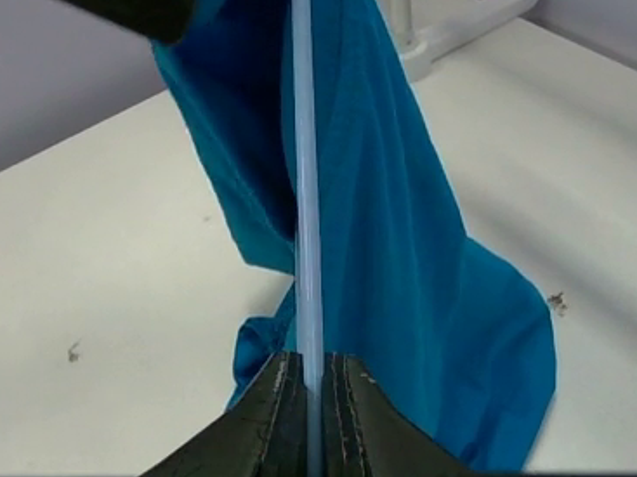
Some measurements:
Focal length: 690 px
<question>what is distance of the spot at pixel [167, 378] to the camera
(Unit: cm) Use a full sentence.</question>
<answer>The spot at pixel [167, 378] appears at a camera distance of 48.3 centimetres.</answer>
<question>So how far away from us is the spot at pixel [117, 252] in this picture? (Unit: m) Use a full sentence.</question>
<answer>In this image, the depth of the spot at pixel [117, 252] is roughly 0.587 metres.</answer>
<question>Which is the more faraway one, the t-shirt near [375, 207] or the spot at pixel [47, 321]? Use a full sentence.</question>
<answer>Looking at the t-shirt near [375, 207] and the spot at pixel [47, 321], the one further back is the spot at pixel [47, 321].</answer>
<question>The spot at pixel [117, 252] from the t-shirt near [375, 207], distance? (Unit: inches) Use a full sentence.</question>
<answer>A straight line from the spot at pixel [117, 252] to the t-shirt near [375, 207] would be 16.4 inches long.</answer>
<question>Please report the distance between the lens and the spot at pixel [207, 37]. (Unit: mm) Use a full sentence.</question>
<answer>Measured from the camera, the spot at pixel [207, 37] is 178 millimetres away.</answer>
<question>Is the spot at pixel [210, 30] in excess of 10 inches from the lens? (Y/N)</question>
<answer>N</answer>
